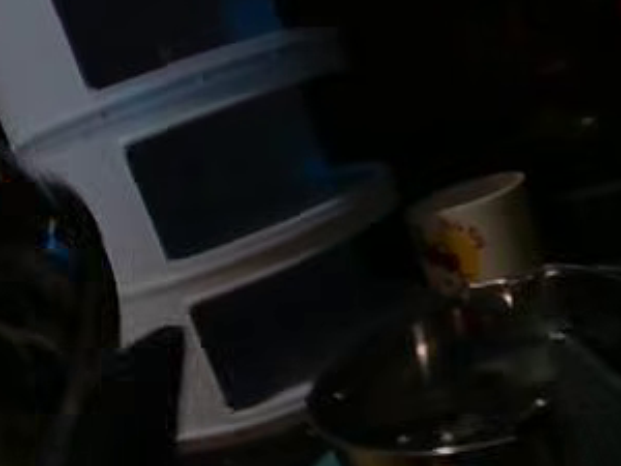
### What's the range from the camera to the surface at 609,365 in cm? No need to be exact. Digits only.
10

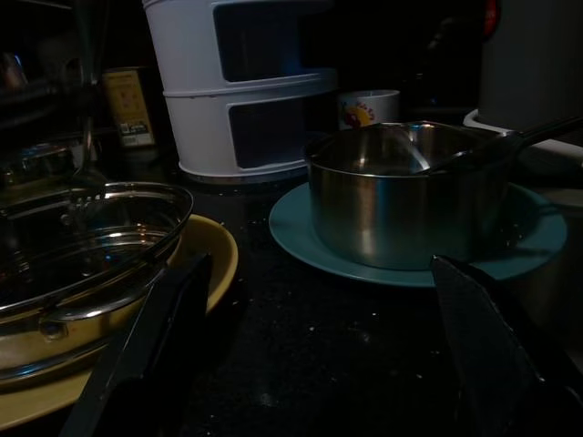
### What's the range from the camera to the surface at 539,130 in cm? No need to be exact. Digits only.
23

